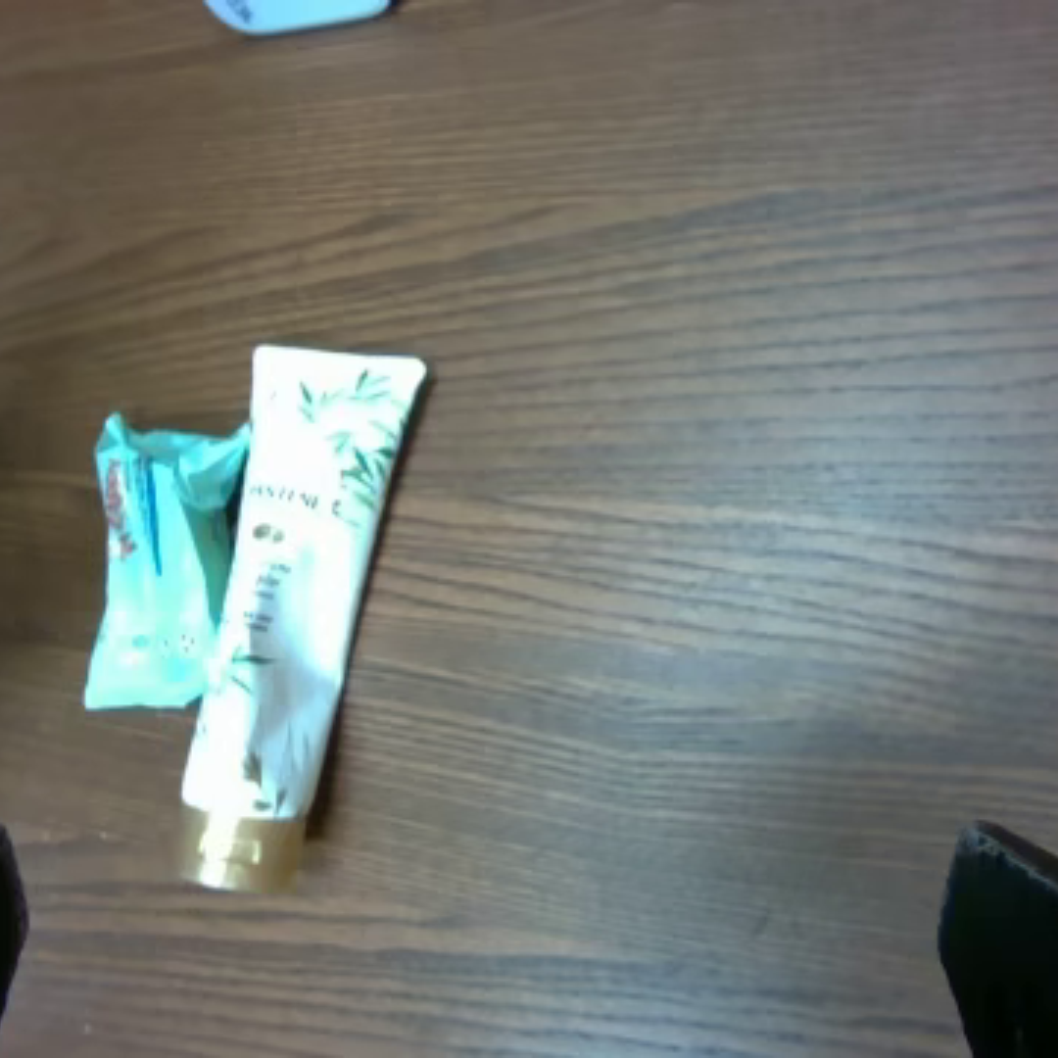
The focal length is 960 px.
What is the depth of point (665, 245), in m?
0.370
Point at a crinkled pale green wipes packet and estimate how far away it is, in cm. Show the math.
Pixel: (168, 471)
Opposite edges: (148, 703), (173, 434)
Apparent size = sqrt((173 - 148)^2 + (703 - 434)^2) = 270 px
Real size: about 11.4 cm
Distance = focal length * real size / apparent size = 960 * 11.4 / 270 = 40.5 cm
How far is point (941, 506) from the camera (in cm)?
32.6
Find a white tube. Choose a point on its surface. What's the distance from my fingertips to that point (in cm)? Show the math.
Where the fingertips would meet: at (474, 874), depth: about 9.5 cm
White tube: at (330, 398), depth: about 38.5 cm
Forward = object depth - fingertip depth = 38.5 - 9.5 = 29.0 cm
Right of the fingertips: about -5.8 cm
Down from the fingertips: about -8.6 cm
Total distance = sqrt(forward^2 + right^2 + down^2) = sqrt(29.0^2 + (-5.8)^2 + (-8.6)^2) = 30.8 cm
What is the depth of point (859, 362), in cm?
34.1
